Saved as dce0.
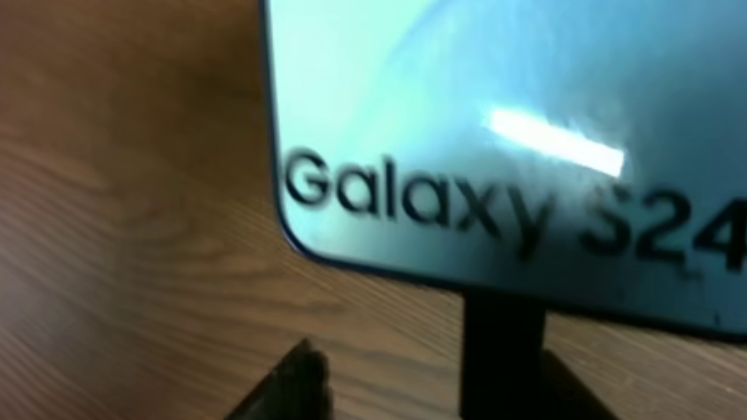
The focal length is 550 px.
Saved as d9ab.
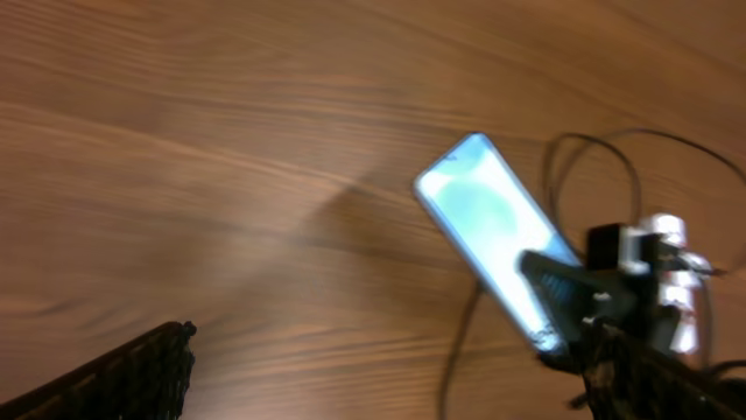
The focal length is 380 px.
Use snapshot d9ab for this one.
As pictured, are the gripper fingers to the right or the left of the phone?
Left.

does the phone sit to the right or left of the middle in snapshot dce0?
Right.

